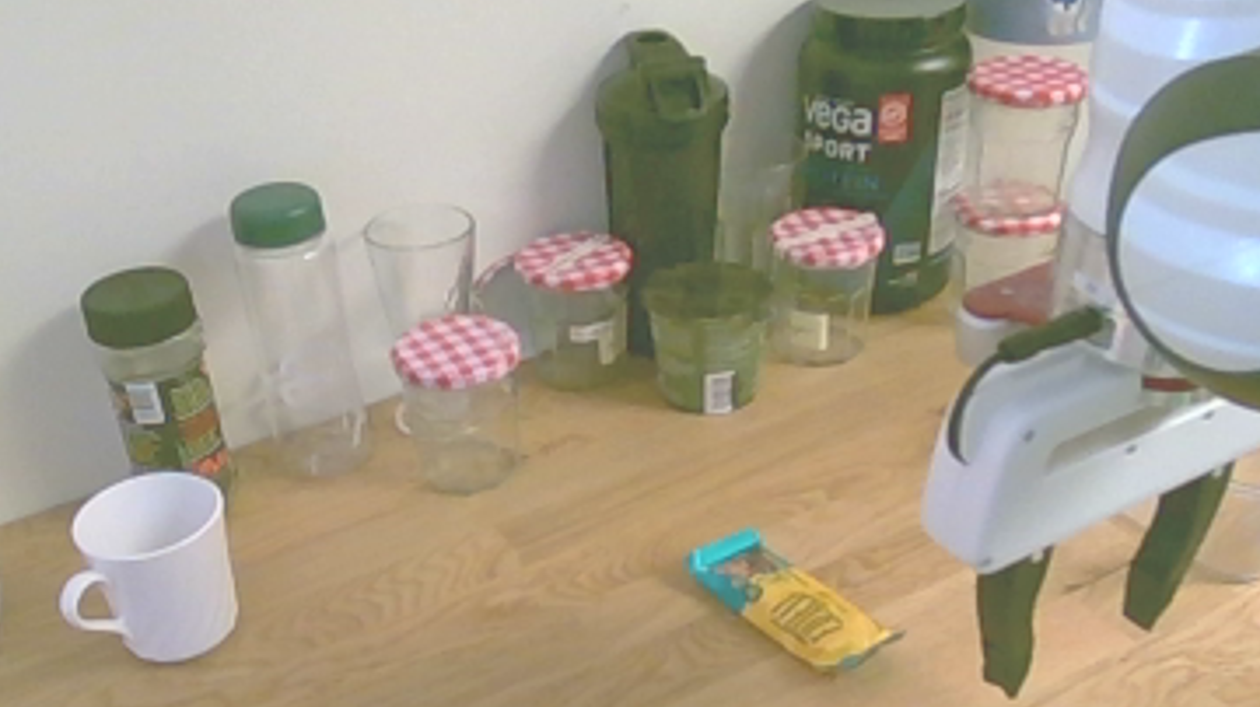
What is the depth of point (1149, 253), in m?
0.383
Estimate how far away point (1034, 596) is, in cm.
58.2
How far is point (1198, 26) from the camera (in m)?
0.438
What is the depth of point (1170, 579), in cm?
63.2
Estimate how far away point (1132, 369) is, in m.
0.519
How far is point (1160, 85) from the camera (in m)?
0.454
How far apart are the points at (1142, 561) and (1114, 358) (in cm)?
16.6
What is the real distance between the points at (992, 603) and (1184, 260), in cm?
25.0
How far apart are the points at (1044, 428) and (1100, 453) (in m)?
0.043
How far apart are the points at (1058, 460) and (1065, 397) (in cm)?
3.1
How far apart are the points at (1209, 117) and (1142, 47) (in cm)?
10.8
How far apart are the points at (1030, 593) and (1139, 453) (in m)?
0.072
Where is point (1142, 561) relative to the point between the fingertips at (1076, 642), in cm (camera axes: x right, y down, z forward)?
3.1, -3.8, 0.0
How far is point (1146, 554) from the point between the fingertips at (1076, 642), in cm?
5.2
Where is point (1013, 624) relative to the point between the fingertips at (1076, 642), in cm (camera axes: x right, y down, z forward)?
-4.6, -1.1, -5.0
